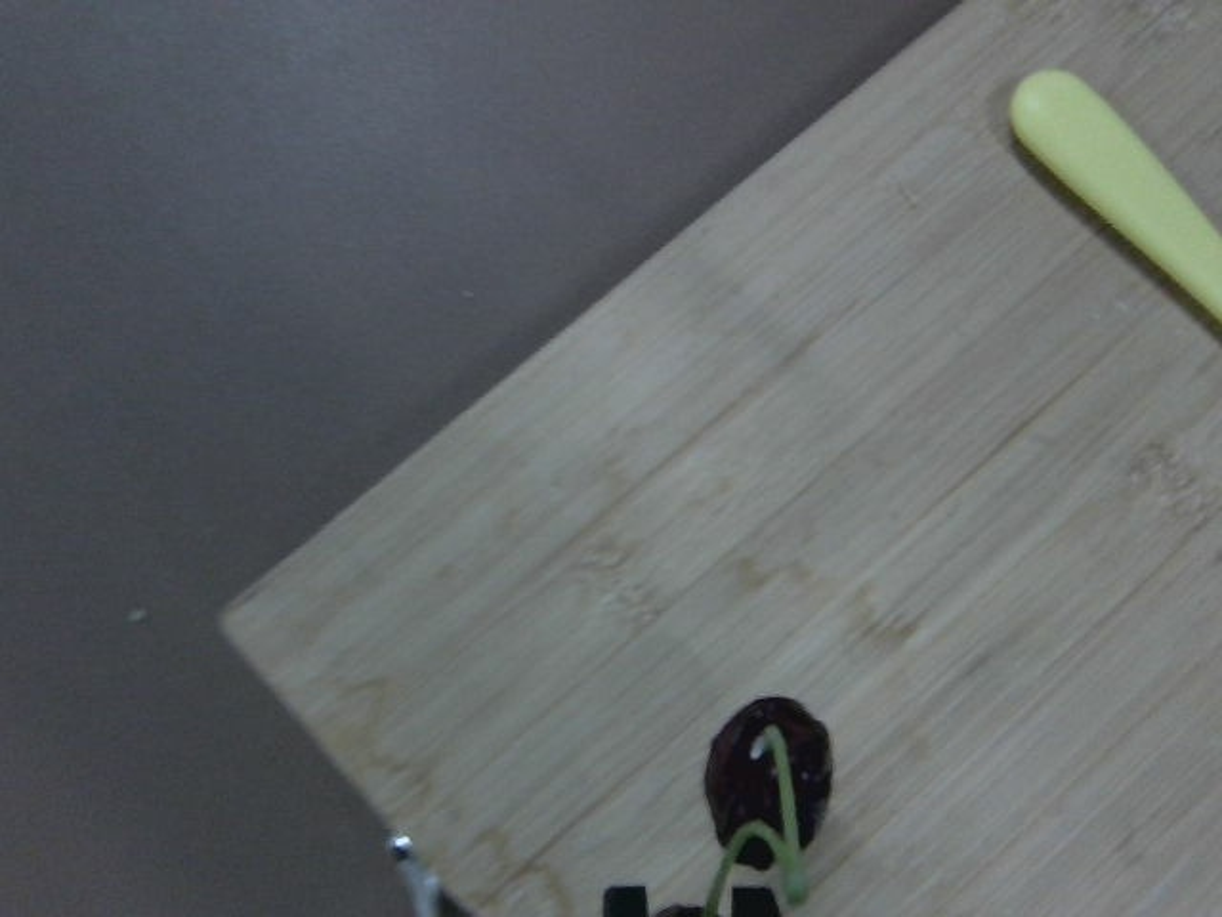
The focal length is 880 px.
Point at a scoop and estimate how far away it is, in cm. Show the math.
Pixel: (1062, 119)
Endpoints: (1104, 218), (1159, 163)
Span in pixels = sqrt((1159 - 1104)^2 + (218 - 163)^2) = 78 px
Physical span ≈ 1.9 cm
Distance = focal length * physical span / span in pixels = 880 * 1.9 / 78 = 21.4 cm
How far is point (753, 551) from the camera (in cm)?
19.9
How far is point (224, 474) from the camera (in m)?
0.212
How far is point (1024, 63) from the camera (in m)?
0.213
